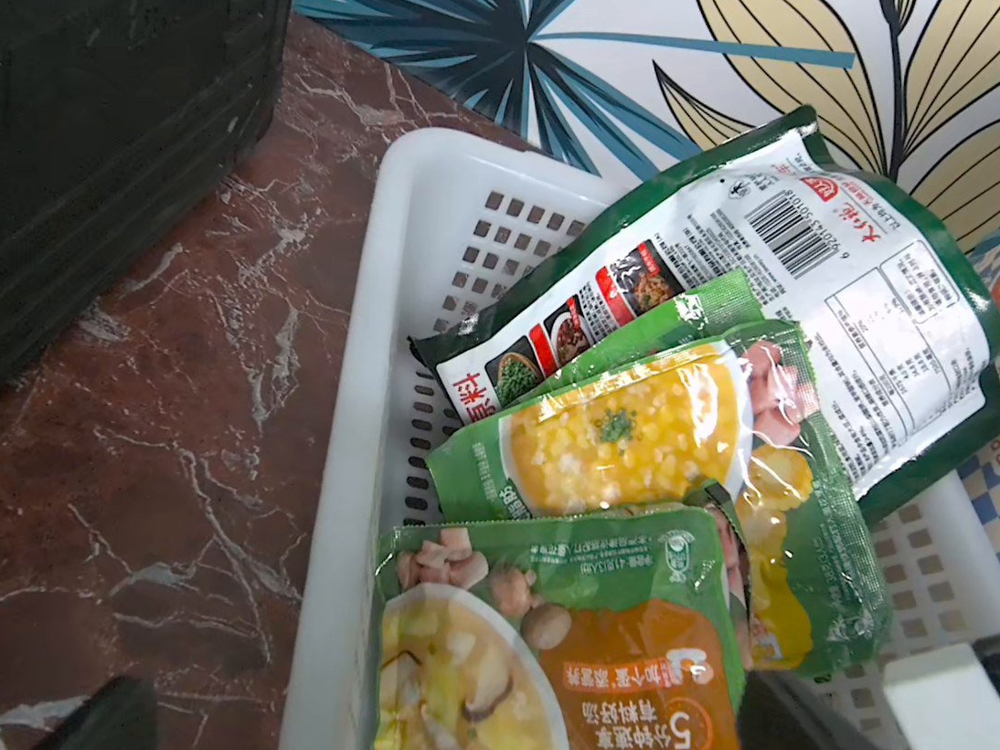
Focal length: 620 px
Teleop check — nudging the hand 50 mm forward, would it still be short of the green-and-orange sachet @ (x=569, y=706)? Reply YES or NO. YES
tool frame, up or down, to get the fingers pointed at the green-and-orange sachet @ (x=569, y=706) down
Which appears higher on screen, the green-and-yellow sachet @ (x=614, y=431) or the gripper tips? the green-and-yellow sachet @ (x=614, y=431)
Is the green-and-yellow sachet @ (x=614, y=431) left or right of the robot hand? right
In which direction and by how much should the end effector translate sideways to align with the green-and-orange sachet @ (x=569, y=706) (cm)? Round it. 4 cm to the right
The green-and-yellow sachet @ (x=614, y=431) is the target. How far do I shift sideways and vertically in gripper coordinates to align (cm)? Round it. 7 cm to the right, 5 cm down
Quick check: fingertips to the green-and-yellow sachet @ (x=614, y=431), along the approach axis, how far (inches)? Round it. about 6 in
